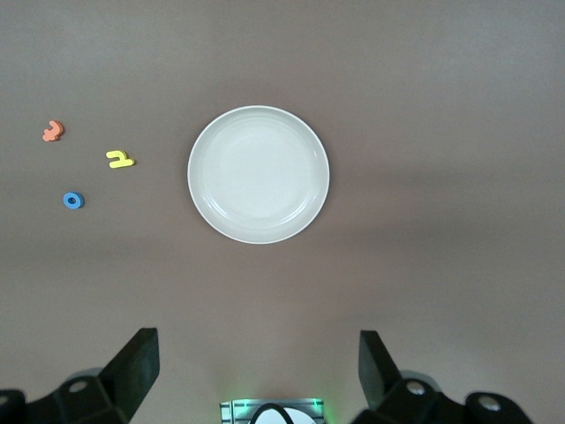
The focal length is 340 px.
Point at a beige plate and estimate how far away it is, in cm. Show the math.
Pixel: (259, 173)
Opposite edges: (187, 174), (329, 174)
Size in the image = 329 - 187 = 142 px
Actual size ~ 19.9 cm
Distance from the camera = focal length * actual size / size in the image = 340 * 19.9 / 142 = 47.6 cm
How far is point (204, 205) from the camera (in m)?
0.497
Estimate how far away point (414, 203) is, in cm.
52.4
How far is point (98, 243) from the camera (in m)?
0.531
